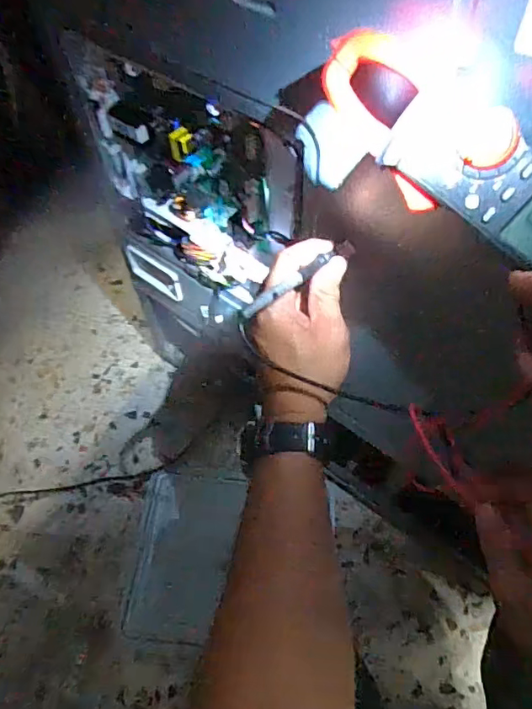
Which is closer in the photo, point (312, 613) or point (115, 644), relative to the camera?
point (312, 613)

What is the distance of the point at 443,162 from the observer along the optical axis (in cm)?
27.2

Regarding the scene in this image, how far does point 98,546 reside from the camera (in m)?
0.83

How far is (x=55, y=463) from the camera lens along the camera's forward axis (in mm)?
887

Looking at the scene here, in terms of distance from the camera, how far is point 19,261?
1115mm

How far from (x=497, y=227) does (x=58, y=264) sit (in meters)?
1.04

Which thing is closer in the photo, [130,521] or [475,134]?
[475,134]

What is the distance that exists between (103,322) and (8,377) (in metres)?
0.20

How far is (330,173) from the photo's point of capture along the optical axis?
38.7cm

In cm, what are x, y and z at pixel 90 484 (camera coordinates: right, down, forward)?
(-29.0, 21.5, 87.2)

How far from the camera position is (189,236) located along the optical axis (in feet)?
1.96

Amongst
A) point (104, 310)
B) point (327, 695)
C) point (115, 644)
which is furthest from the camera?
point (104, 310)

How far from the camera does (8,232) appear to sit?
1.11m

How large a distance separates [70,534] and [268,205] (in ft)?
2.05

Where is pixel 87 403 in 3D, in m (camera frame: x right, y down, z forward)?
(-0.323, 0.089, 0.954)

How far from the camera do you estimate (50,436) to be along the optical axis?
2.993 ft

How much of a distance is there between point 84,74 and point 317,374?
1.291 ft

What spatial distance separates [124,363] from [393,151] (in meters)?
0.81

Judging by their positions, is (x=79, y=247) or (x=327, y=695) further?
(x=79, y=247)

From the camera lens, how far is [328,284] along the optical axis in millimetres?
403

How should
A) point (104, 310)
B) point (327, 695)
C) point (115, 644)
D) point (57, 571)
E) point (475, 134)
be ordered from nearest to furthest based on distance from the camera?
1. point (475, 134)
2. point (327, 695)
3. point (115, 644)
4. point (57, 571)
5. point (104, 310)

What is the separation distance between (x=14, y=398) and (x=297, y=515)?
2.495 ft

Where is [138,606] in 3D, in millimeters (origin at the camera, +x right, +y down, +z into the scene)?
(-185, 365, 765)
